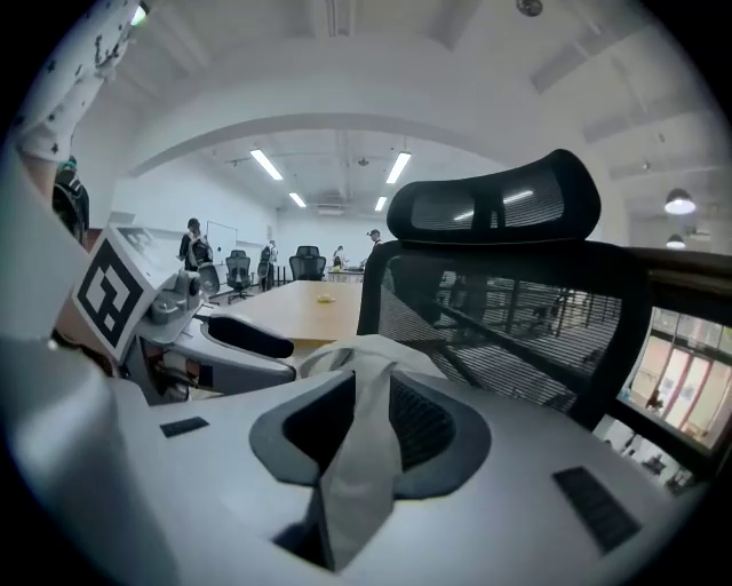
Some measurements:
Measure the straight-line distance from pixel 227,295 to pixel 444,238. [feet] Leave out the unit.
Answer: 15.5
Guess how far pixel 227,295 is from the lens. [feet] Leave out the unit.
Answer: 11.3
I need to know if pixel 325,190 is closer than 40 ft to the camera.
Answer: Yes.
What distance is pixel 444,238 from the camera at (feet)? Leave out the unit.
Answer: 1.0
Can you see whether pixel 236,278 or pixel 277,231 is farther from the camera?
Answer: pixel 277,231
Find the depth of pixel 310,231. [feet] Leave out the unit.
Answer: 18.2
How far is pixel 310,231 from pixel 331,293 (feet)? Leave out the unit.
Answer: 17.1
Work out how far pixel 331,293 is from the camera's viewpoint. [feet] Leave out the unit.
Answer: 3.5
